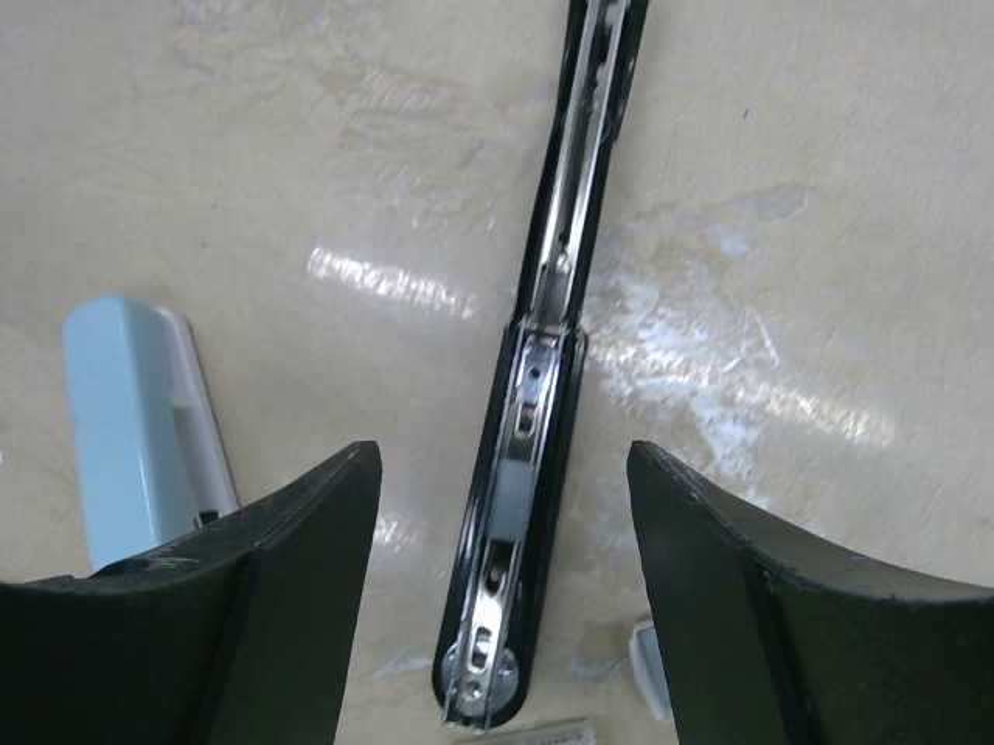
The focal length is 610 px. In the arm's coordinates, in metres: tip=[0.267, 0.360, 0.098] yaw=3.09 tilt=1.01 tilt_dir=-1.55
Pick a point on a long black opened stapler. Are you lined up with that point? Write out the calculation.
Long black opened stapler: at (567, 232)
Where the gripper would land if lowered vertically: (527, 456)
Gap right in the picture: about 0.015 m
Gap up in the picture: about 0.079 m
Picture right, in the arm's axes = (cos(yaw), sin(yaw)) = (cos(3.09), sin(3.09)) = (-0.999, 0.052)
Picture up, in the arm's axes = (-sin(yaw), cos(yaw)) = (-0.052, -0.999)
Move = gap right * picture right + gap up * picture up = 0.015 * (-0.999, 0.052) + 0.079 * (-0.052, -0.999) = (-0.019, -0.078) m
New position = tip + move = (0.267, 0.360) + (-0.019, -0.078) = (0.248, 0.282) m
Distance to move = sqrt((-0.019)^2 + (-0.078)^2) = 0.080 m
Lined up (within 0.02 m)? 0.080 >= 0.02, so no
